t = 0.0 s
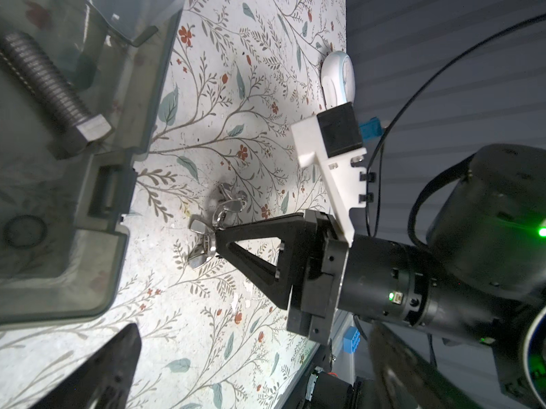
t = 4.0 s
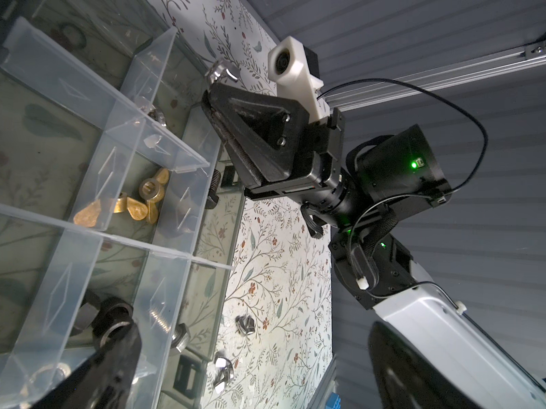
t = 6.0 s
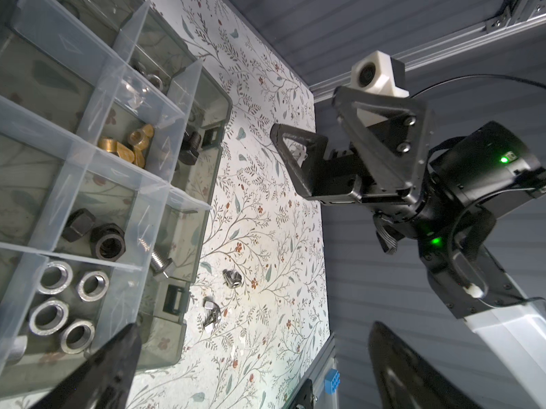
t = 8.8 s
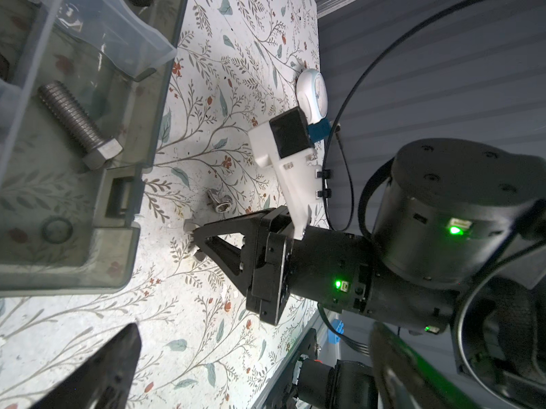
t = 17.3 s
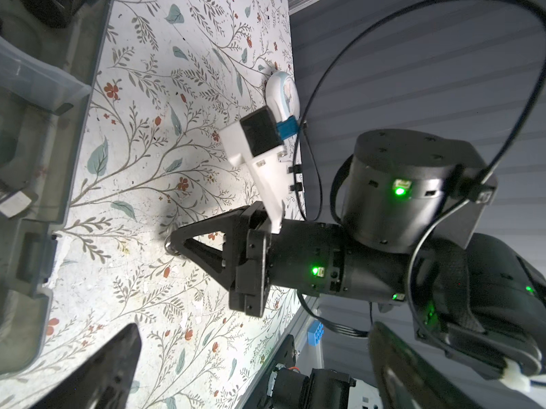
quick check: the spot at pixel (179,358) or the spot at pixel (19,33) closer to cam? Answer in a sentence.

In the depth comparison of the spot at pixel (179,358) and the spot at pixel (19,33), the closer one is the spot at pixel (19,33).

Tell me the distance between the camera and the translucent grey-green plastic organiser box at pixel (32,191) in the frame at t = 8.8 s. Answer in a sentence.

The camera sees the translucent grey-green plastic organiser box at pixel (32,191) in the frame at t = 8.8 s at a depth of 12.5 centimeters.

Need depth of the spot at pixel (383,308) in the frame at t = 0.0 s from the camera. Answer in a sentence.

The image puts the spot at pixel (383,308) in the frame at t = 0.0 s at a depth of 16.6 centimeters.

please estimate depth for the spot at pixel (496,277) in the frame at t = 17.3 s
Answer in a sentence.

The spot at pixel (496,277) in the frame at t = 17.3 s lies at roughly 16.6 centimeters from the camera.

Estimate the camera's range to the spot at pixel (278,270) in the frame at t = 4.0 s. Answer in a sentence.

The spot at pixel (278,270) in the frame at t = 4.0 s has a depth from the camera of 42.0 centimeters.

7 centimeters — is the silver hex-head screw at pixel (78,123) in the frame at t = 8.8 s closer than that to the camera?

No.

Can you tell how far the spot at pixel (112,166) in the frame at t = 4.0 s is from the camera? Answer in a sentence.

The image puts the spot at pixel (112,166) in the frame at t = 4.0 s at a depth of 13.8 centimeters.

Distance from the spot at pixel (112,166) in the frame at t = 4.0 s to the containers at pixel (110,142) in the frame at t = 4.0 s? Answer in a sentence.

Going straight from the containers at pixel (110,142) in the frame at t = 4.0 s to the spot at pixel (112,166) in the frame at t = 4.0 s covers 2.4 centimeters.

